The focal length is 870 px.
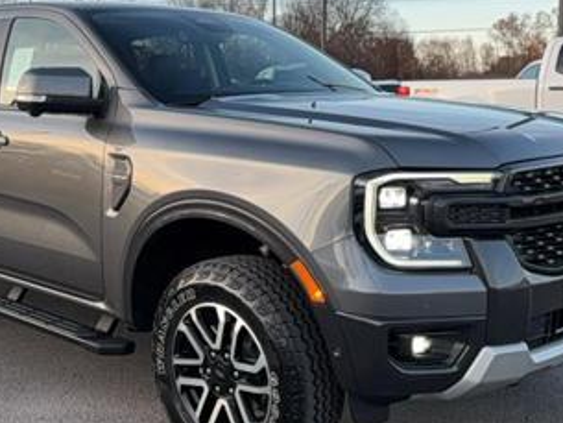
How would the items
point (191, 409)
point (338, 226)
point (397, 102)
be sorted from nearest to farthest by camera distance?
point (338, 226)
point (191, 409)
point (397, 102)

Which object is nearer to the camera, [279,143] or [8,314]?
[279,143]

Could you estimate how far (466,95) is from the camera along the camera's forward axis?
14.4 metres

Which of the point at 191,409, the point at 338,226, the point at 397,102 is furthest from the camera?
the point at 397,102

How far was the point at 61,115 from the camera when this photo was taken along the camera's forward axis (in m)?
3.95

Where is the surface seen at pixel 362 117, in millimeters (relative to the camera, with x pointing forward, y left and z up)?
(3461, -313, 368)

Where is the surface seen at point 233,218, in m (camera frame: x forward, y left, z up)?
(3.26, 0.18, -0.03)

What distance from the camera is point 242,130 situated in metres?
3.38

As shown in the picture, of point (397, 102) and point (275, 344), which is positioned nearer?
point (275, 344)

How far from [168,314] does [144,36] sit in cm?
148

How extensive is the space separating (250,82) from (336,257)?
1.59m

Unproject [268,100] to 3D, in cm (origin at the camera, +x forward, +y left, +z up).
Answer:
(393, 6, 50)

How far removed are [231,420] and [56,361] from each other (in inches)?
68.0

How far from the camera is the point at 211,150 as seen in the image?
11.1ft

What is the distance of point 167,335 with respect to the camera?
3.52m

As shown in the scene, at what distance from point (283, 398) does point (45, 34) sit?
2.29 m

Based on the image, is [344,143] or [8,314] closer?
[344,143]

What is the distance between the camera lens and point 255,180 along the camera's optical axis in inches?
126

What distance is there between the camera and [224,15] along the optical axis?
4.98 m

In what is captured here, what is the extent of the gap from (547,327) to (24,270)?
2480mm

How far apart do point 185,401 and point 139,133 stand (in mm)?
1134

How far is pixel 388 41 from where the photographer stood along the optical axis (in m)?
64.9

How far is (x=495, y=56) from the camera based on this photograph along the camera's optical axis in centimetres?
8242
